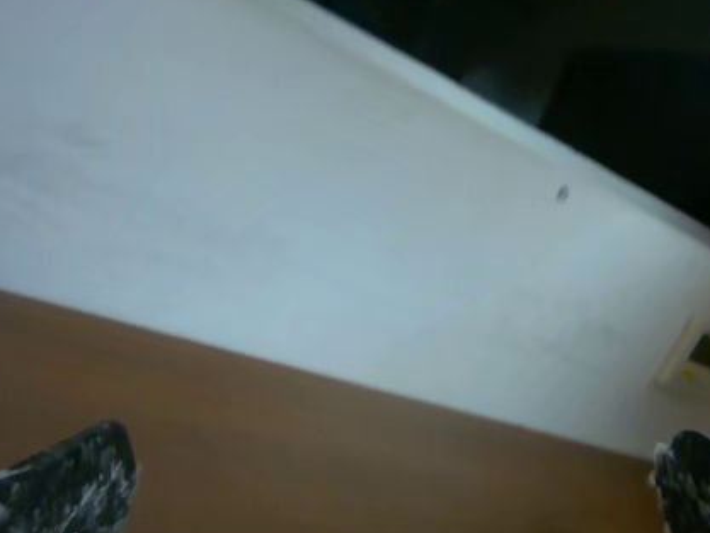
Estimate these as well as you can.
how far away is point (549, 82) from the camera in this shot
approximately 69.5cm
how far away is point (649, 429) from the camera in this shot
approximately 90.5cm
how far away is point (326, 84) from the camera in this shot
approximately 57.9cm
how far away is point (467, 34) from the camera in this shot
approximately 64.9cm
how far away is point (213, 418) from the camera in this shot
approximately 52.7cm
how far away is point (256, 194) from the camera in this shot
approximately 60.4cm
